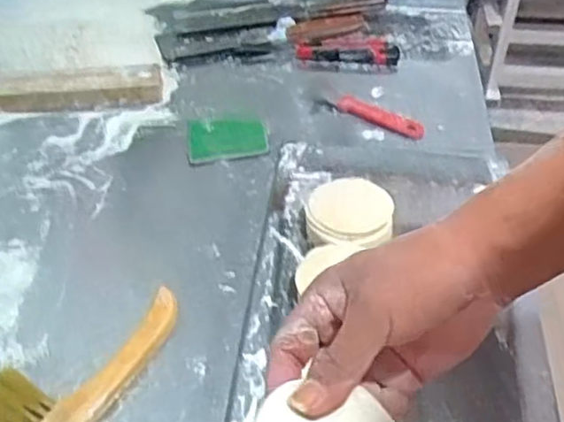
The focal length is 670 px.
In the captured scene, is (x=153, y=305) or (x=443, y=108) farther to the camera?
(x=443, y=108)

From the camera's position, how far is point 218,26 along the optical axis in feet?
3.26

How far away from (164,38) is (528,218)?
73.1 cm

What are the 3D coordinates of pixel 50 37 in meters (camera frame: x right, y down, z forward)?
(-0.342, -0.257, 0.984)

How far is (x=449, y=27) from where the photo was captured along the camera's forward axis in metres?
1.07

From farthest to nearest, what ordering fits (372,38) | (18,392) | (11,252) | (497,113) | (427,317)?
(497,113) > (372,38) > (11,252) > (18,392) > (427,317)

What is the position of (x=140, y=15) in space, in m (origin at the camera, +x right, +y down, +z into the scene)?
(-0.224, -0.309, 1.048)

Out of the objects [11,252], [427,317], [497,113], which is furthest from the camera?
[497,113]

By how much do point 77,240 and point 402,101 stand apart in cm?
47.6

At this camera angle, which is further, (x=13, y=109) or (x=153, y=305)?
(x=13, y=109)

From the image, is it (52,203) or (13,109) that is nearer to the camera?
(52,203)

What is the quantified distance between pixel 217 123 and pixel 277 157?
10.0 cm

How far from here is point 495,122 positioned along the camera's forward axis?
231.0cm

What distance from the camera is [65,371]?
60.9 centimetres

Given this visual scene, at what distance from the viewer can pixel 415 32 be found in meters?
1.05

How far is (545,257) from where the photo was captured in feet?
1.26

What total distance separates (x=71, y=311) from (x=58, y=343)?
0.04 m

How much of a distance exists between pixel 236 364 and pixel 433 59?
0.61 metres

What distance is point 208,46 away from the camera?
0.97m

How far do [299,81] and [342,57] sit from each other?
0.279 feet

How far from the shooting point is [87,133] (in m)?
0.84

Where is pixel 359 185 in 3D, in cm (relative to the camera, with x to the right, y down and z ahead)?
(8.4, -2.8, 72.4)

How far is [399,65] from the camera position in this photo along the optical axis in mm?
980
